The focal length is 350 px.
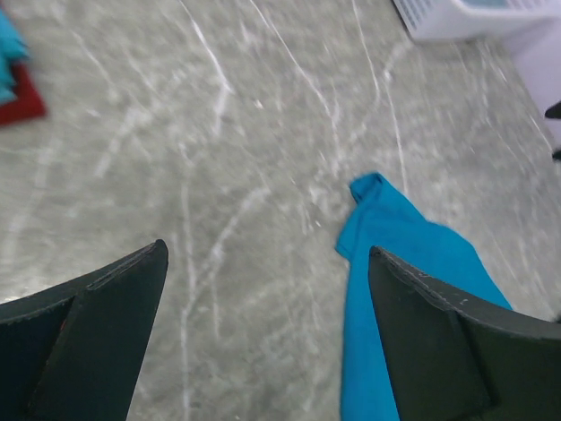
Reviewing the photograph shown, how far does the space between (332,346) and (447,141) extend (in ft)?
1.212

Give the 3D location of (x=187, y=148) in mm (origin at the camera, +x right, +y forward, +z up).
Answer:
(-97, 365, 65)

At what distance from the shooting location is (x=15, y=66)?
0.294 m

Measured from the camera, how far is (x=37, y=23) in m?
0.342

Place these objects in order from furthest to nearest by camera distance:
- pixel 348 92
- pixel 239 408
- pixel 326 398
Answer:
pixel 348 92 → pixel 326 398 → pixel 239 408

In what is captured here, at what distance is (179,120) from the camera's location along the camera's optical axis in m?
0.371

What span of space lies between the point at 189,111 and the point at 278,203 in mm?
139

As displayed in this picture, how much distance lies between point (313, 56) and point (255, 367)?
39.5 cm

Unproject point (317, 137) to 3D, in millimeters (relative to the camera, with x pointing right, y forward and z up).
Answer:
(47, 439, 91)

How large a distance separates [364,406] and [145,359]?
0.219 metres

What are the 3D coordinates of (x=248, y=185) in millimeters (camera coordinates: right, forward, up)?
(-34, 380, 27)

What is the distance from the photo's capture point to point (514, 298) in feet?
1.625

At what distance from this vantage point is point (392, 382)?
0.116 m

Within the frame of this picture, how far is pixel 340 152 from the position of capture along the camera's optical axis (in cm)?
44.7

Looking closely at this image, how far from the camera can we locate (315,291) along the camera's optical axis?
0.374 metres

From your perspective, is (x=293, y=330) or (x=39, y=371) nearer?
(x=39, y=371)

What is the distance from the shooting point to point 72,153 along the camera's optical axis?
318mm

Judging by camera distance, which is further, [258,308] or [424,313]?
[258,308]

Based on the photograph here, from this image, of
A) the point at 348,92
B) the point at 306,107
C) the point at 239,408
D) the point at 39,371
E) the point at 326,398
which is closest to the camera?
the point at 39,371

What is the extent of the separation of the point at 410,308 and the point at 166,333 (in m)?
0.259

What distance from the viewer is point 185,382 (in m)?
0.298

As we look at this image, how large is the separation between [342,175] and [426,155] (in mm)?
158

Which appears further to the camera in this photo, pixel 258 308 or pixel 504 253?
pixel 504 253
